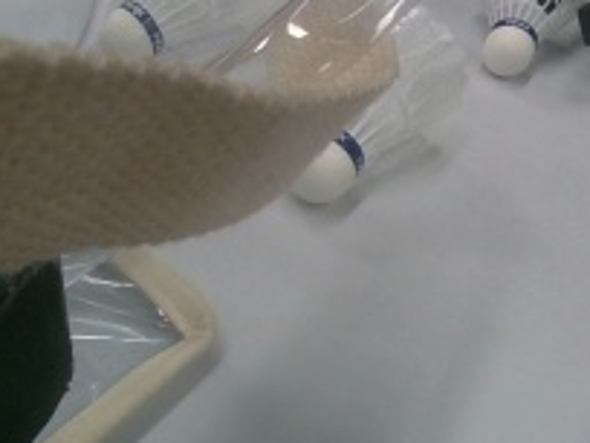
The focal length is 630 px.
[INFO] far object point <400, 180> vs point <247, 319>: point <400, 180>
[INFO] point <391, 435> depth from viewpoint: 7 in
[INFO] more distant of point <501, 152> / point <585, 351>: point <501, 152>
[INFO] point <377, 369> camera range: 7 in
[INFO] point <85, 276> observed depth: 7 in
